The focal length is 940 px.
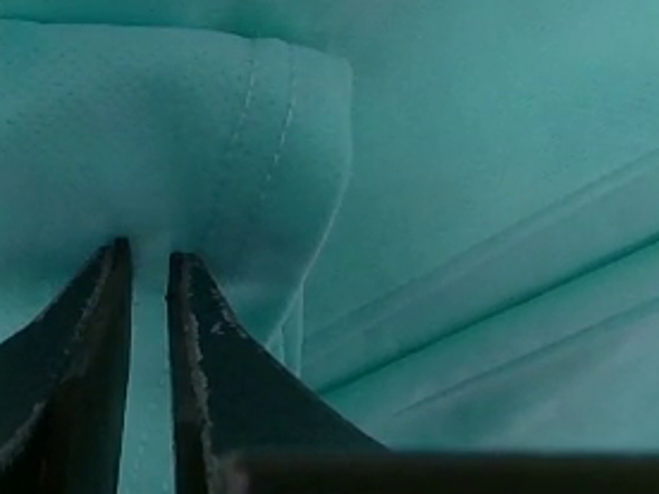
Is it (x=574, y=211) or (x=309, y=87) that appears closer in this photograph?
(x=309, y=87)

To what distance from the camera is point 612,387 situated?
0.783 ft

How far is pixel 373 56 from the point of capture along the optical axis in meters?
0.159

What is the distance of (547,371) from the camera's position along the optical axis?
0.224 meters

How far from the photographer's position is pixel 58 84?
0.133 metres

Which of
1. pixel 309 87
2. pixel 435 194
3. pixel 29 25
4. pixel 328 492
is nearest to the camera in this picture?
pixel 328 492

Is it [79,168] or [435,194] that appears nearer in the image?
[79,168]

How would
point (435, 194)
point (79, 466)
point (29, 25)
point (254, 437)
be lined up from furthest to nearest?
point (435, 194)
point (29, 25)
point (79, 466)
point (254, 437)

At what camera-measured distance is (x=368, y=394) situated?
0.682 feet

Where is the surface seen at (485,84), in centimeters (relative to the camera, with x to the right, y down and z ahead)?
(2.8, -2.9, 17.2)

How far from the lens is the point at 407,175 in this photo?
0.177 metres

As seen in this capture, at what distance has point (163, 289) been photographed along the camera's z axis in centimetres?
15.7

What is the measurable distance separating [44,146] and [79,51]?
0.016 metres

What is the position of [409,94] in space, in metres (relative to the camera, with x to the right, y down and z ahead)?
(0.014, -0.027, 0.167)

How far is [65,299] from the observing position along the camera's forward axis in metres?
0.115

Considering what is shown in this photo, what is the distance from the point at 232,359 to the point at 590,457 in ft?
0.213

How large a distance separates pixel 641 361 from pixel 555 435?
0.027 m

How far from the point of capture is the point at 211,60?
0.142m

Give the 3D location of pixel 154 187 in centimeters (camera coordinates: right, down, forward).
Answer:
(-2.8, -0.9, 14.7)

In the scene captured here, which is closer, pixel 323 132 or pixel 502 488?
pixel 502 488

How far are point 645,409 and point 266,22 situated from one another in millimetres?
156

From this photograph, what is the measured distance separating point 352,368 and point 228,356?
10.7 cm

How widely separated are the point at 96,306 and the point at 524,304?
0.394 feet
